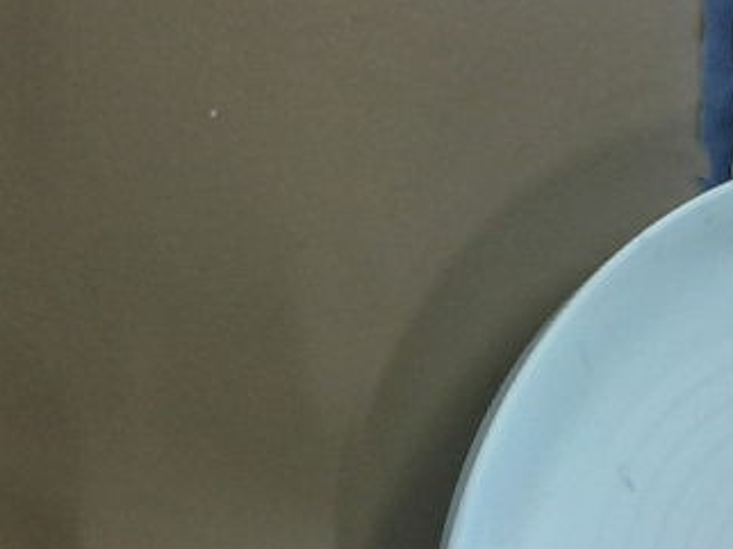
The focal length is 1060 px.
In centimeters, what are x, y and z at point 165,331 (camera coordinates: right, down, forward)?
(-3.5, 1.0, 18.6)

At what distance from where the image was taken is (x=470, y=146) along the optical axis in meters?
0.203

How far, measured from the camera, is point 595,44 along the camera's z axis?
21.1cm

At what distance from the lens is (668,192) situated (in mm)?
218

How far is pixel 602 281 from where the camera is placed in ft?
0.637

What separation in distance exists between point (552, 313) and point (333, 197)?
0.166ft

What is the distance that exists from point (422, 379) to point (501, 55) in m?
0.065

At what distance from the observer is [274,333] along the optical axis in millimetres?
193

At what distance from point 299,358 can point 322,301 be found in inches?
0.44

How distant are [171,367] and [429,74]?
72mm

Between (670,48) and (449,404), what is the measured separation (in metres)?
0.088

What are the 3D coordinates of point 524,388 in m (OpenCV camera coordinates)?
(0.029, 0.021, 0.193)

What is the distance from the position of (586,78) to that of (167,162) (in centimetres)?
8.6

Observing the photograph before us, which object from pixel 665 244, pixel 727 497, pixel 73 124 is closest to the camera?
pixel 73 124

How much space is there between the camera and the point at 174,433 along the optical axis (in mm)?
188

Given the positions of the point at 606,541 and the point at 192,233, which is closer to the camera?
the point at 192,233

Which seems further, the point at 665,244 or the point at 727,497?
the point at 727,497

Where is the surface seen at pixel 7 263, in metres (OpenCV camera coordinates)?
(-0.059, -0.002, 0.178)

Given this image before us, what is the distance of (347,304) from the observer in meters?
0.197

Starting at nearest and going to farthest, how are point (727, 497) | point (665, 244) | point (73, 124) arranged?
point (73, 124) → point (665, 244) → point (727, 497)

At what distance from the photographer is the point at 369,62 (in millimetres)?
196

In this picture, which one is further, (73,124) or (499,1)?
(499,1)

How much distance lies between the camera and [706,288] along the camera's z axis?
0.705ft
